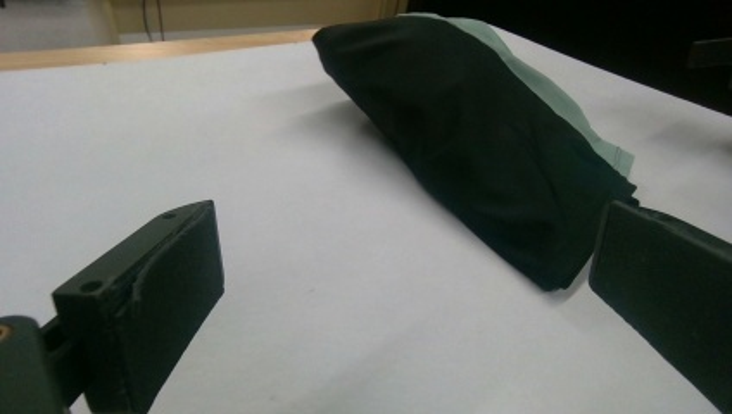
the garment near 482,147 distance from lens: 25.0 centimetres
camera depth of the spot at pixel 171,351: 7.3 centimetres
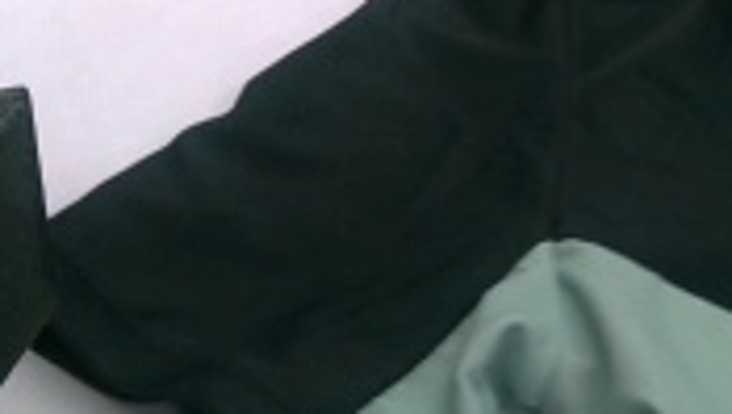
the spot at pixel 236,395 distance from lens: 18.4 centimetres
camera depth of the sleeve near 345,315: 21.1 centimetres
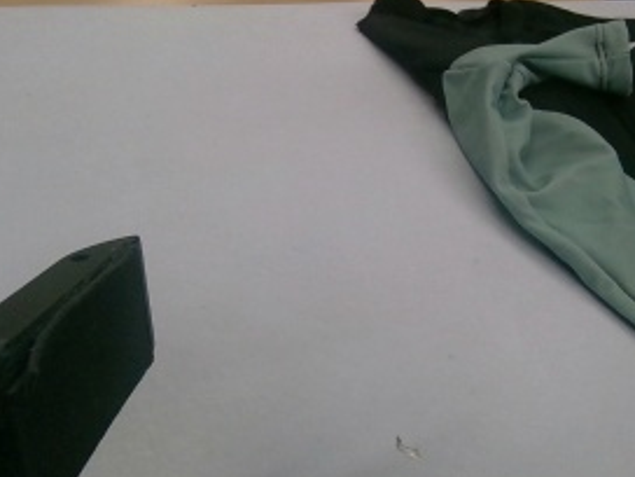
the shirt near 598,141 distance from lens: 23.0 centimetres
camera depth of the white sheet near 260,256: 19.2 centimetres
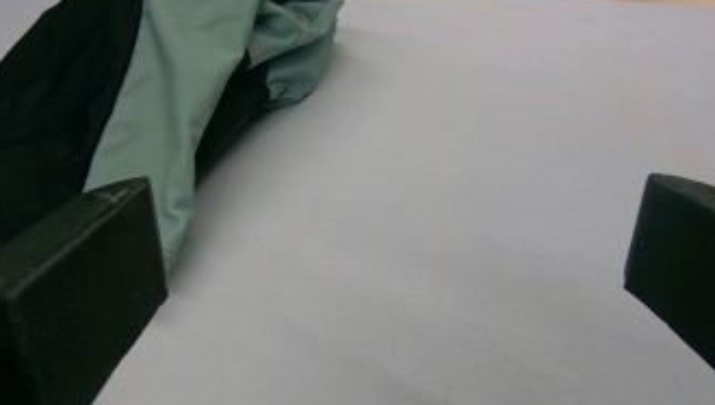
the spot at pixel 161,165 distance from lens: 20.1 centimetres
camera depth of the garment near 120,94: 21.8 centimetres
